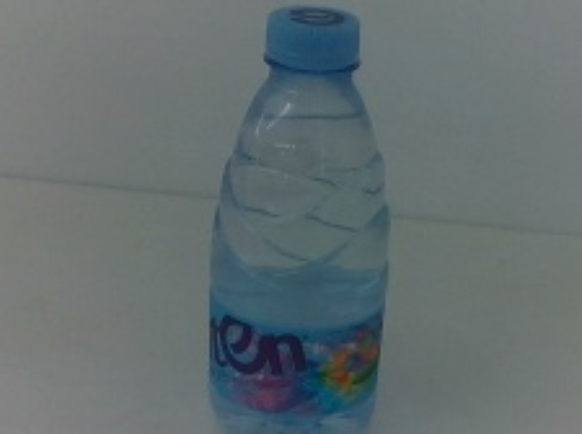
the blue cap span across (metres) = 0.030
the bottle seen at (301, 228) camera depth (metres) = 0.400
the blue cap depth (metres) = 0.380
